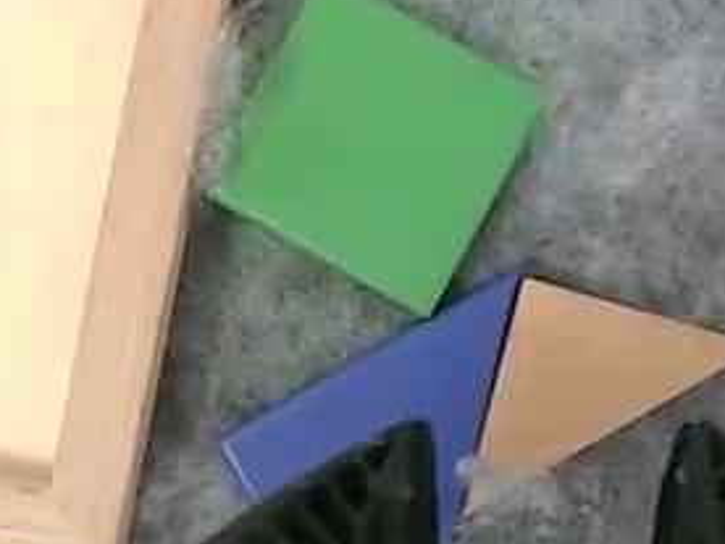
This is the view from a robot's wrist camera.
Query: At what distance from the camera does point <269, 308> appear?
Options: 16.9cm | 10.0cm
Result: 16.9cm
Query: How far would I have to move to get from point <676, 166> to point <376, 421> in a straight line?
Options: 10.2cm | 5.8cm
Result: 5.8cm
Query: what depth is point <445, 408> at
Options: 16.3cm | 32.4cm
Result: 16.3cm
